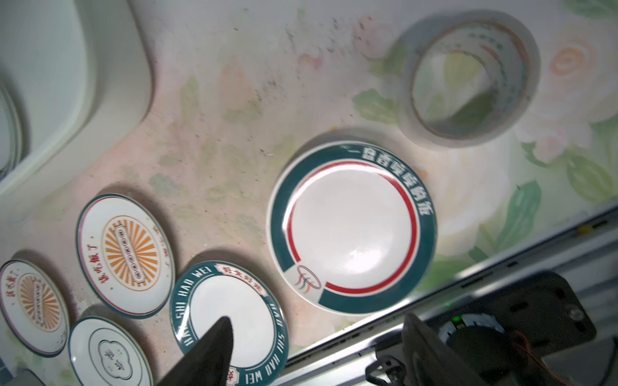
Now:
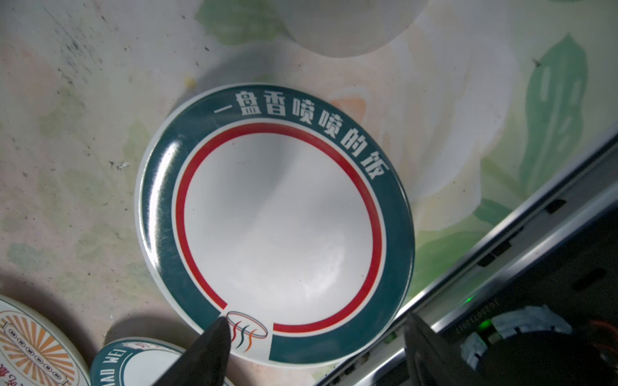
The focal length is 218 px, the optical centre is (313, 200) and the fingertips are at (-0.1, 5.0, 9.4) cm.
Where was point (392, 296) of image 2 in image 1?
[407, 286]
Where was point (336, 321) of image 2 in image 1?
[367, 291]
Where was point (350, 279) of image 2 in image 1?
[386, 268]
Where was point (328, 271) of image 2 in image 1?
[374, 260]
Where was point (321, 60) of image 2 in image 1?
[411, 145]
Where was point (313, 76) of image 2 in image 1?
[404, 151]
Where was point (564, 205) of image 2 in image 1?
[516, 264]
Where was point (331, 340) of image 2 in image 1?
[360, 302]
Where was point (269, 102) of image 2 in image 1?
[380, 157]
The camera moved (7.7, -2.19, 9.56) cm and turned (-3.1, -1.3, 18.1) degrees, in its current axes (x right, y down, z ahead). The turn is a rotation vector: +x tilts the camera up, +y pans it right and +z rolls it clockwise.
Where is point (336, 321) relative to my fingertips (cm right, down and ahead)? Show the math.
Match in image 1: (367, 291)
Lens distortion: small
Corrected for the turn = (367, 291) rotated by (3.1, 1.3, -18.1) degrees = (395, 257)
Parallax in y = 257 - 321 = -64 px
Pixels from centre = 257 - 200 = 57 px
Depth = (focal length · move down - pixels from centre · move ahead) / parallax = (218 · (-2.19) - 57 · 9.56) / (-64) = (-477.42 - 544.92) / (-64) = -1022.34 / (-64) = 16.0 cm
Right of the camera ≈ 1.7 cm
Down from the camera ≈ 8.3 cm
From the fingertips = (right, down, depth) - fingertips = (1.7, 8.3, 16.0) - (-0.1, 5.0, 9.4) = (1.8, 3.3, 6.6) cm
Between the fingers? no
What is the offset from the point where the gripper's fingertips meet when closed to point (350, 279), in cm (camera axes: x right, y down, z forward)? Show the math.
Match in image 1: (386, 268)
Lens distortion: small
Corrected for the turn = (386, 268) rotated by (3.1, 1.3, -18.1) degrees = (406, 229)
Parallax in x = 406 - 350 = 56 px
Pixels from centre = 406 - 313 = 93 px
Depth = (focal length · move right - pixels from centre · move ahead) / parallax = (218 · 7.7 - 93 · 9.56) / 56 = (1678.6 - 889.08) / 56 = 789.52 / 56 = 14.1 cm
Right of the camera ≈ 2.4 cm
Down from the camera ≈ 4.8 cm
From the fingertips = (right, down, depth) - fingertips = (2.4, 4.8, 14.1) - (-0.1, 5.0, 9.4) = (2.5, -0.2, 4.7) cm
Between the fingers? no
